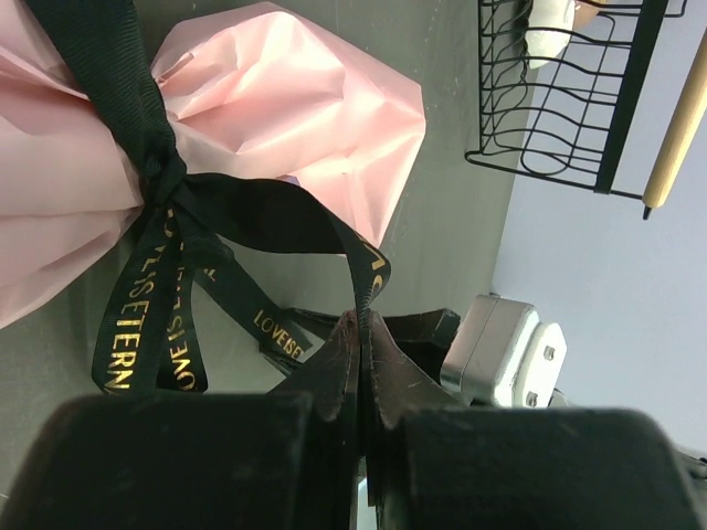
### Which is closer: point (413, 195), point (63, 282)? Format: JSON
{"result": "point (63, 282)"}

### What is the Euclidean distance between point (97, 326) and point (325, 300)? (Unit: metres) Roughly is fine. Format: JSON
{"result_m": 0.17}

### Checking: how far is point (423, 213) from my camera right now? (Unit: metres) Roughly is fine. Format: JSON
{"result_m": 0.44}

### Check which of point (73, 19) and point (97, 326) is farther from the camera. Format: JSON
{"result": "point (97, 326)"}

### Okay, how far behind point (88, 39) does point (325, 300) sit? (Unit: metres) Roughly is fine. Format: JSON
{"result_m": 0.21}

